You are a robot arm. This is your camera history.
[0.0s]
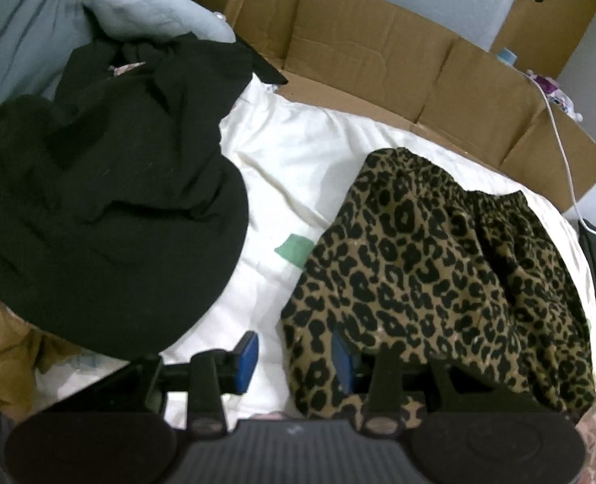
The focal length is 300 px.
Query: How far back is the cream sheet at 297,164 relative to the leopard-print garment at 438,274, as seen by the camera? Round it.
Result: That's about 7 centimeters.
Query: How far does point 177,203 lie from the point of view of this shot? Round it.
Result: Somewhere near 23 centimeters.
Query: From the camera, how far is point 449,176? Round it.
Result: Roughly 38 centimeters from the viewpoint.
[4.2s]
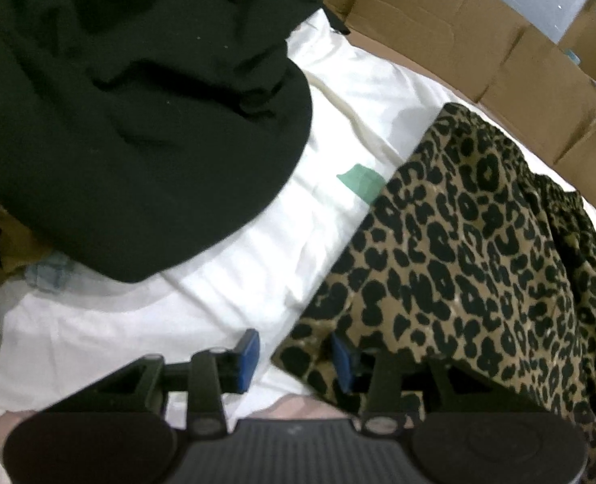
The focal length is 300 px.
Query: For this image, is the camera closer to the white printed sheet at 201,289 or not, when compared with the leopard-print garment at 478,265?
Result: yes
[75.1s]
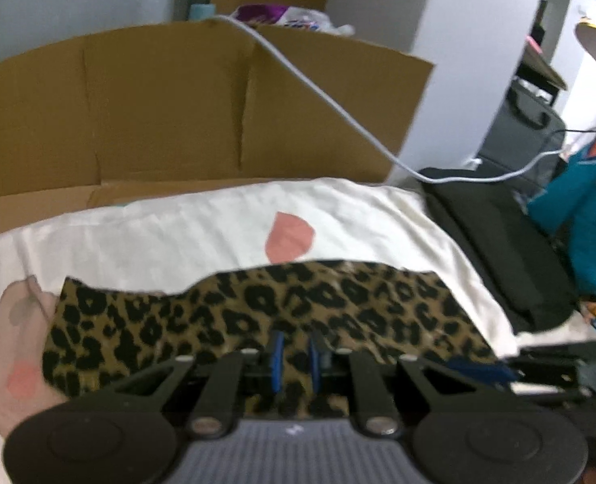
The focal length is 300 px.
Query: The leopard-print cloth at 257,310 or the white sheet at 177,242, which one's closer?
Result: The leopard-print cloth is nearer the lens.
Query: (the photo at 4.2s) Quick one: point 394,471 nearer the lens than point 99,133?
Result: yes
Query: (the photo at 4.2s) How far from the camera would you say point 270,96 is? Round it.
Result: Its depth is about 19 centimeters.
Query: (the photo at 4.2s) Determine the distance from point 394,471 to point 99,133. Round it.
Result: 17 centimeters or so.
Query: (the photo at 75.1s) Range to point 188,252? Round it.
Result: The depth is 28 centimeters.
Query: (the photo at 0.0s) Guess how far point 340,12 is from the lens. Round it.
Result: Roughly 43 centimeters from the viewpoint.
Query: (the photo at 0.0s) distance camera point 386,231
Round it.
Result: Around 31 centimeters.
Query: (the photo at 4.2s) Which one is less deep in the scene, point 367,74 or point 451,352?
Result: Should be point 451,352.
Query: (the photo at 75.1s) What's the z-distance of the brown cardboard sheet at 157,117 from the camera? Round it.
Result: 32 centimeters from the camera.
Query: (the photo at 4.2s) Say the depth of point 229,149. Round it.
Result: Approximately 17 centimeters.
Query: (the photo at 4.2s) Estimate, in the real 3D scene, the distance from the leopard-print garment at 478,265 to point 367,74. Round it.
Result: About 25 centimeters apart.
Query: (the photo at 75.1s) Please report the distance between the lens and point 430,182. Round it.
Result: Close to 42 centimeters.
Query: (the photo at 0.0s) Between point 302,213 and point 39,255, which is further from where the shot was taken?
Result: Point 302,213, by depth.
